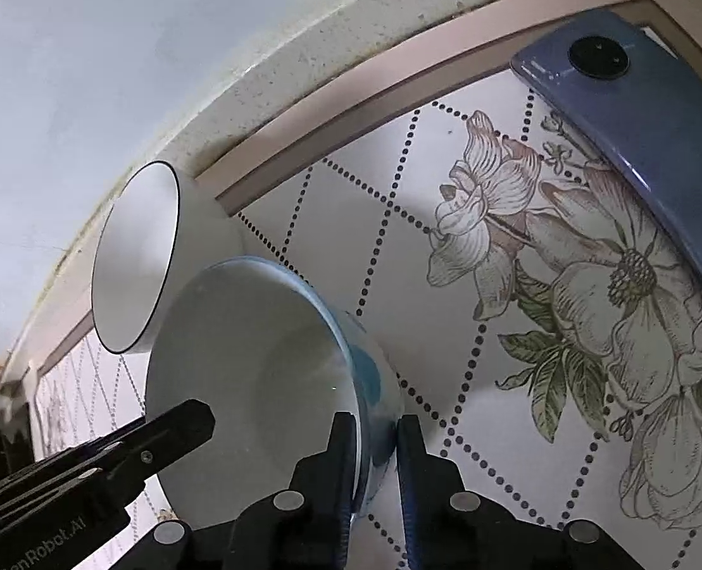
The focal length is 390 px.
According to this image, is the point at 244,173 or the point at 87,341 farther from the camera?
the point at 87,341

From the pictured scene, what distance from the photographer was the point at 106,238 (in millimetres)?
230

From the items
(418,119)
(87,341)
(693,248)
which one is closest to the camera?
(693,248)

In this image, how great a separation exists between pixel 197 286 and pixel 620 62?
0.694 feet

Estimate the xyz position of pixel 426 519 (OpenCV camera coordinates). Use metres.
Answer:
(0.015, 0.049, 0.070)

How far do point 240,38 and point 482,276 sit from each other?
0.191 metres

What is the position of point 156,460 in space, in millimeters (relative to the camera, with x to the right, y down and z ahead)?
(-74, 63, 120)

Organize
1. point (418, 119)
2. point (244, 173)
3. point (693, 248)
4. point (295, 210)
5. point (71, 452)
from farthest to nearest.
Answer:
point (244, 173)
point (295, 210)
point (418, 119)
point (71, 452)
point (693, 248)

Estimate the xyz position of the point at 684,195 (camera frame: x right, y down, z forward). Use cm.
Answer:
(12.7, -3.9, 10.6)

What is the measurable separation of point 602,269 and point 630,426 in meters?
0.061

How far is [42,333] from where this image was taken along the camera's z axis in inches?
17.31

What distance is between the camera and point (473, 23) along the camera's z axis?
17.7 cm

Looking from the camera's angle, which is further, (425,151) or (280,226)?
(280,226)

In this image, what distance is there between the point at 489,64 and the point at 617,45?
0.069 meters

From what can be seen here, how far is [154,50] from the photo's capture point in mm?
177

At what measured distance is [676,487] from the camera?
91 millimetres

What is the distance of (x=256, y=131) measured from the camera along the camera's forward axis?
0.252 meters

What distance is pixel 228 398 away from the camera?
0.572ft

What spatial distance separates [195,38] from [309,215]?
0.130 meters

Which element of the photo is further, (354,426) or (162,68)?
(162,68)

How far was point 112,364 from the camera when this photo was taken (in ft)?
1.015

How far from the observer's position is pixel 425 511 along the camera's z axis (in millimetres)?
72

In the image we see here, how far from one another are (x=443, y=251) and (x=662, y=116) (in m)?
0.119
